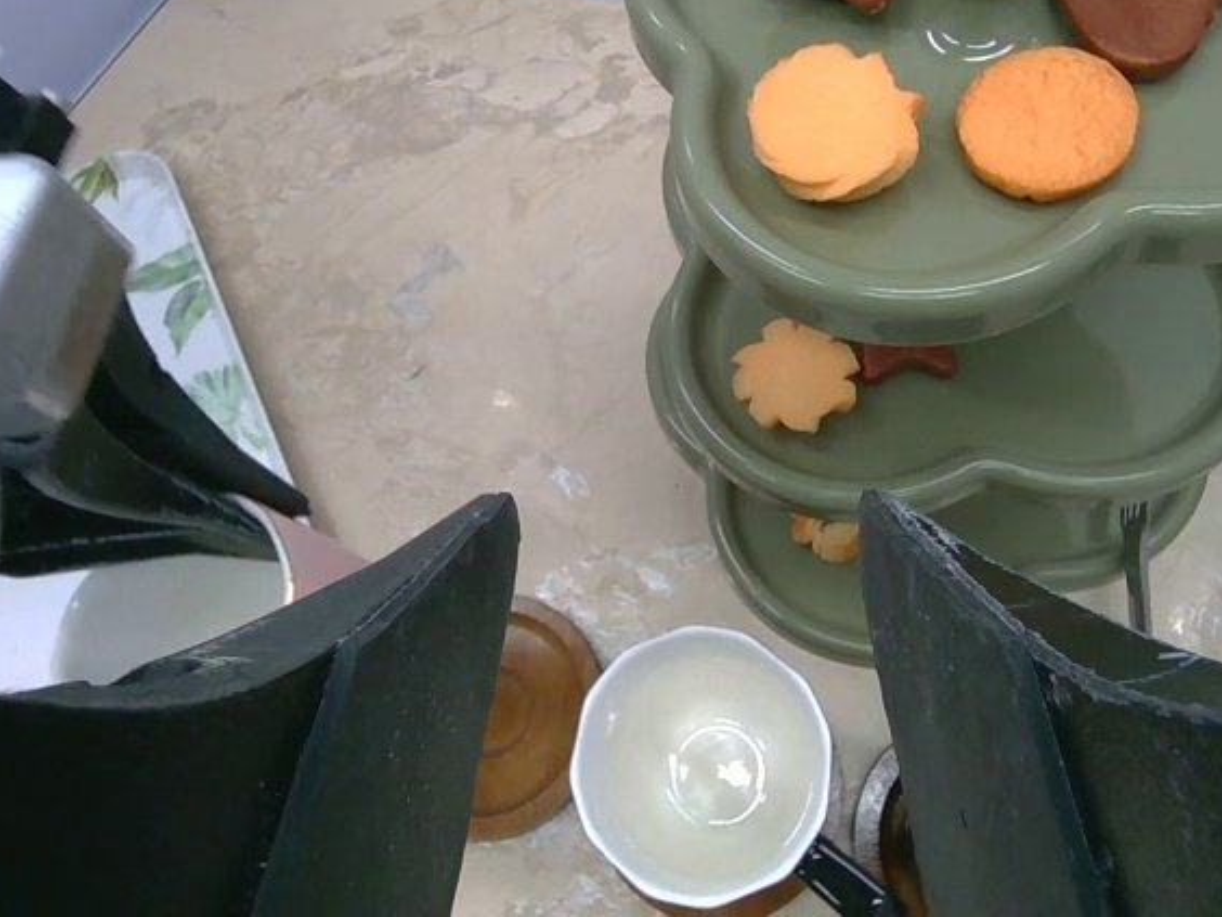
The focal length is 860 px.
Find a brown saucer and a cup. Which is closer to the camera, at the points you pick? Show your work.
Brown saucer: at (551, 668), depth ≈ 40.0 cm
Cup: at (700, 770), depth ≈ 28.8 cm
Compare the depths: 28.8 < 40.0
Closer to the camera: cup
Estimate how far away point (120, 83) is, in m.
0.640
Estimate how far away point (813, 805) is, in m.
0.261
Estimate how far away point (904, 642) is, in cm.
11.7
